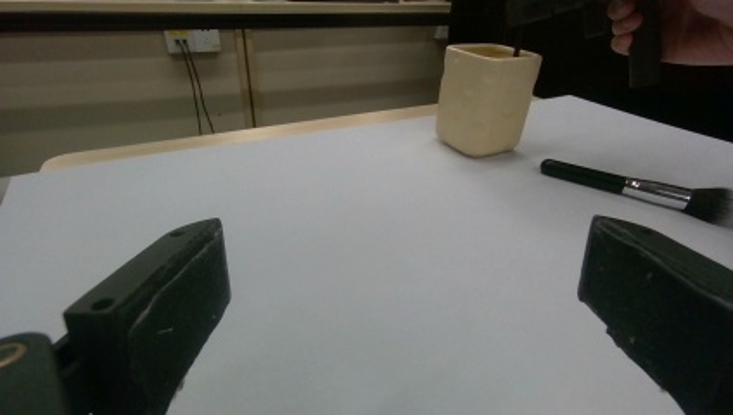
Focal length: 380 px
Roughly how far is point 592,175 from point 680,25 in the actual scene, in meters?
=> Around 0.146 m, point to point.
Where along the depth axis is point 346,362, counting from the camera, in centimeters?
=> I'd estimate 19.8 cm.
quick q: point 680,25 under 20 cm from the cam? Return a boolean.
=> false
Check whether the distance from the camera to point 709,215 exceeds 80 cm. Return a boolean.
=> false
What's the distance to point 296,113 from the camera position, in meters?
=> The camera is 1.615 m from point 296,113.
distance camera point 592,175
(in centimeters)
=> Close to 37.3 cm.
